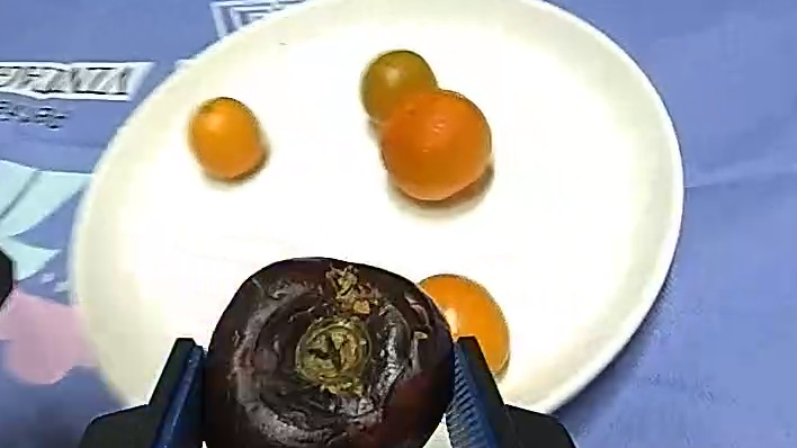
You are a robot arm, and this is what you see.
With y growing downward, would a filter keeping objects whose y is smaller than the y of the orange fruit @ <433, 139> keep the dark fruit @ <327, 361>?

no

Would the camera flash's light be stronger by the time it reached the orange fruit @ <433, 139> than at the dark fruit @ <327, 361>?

no

